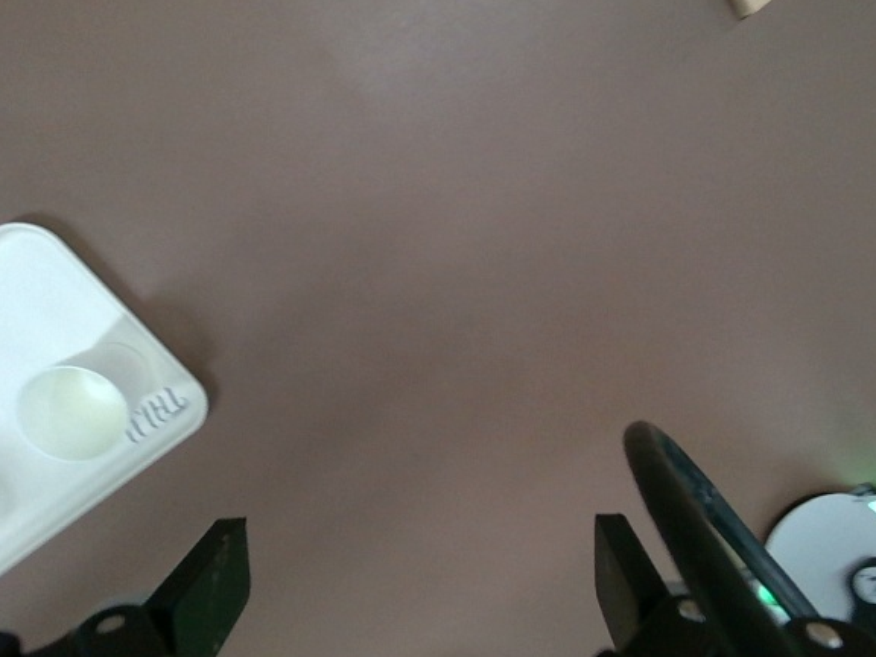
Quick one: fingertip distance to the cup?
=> approx. 38.9 cm
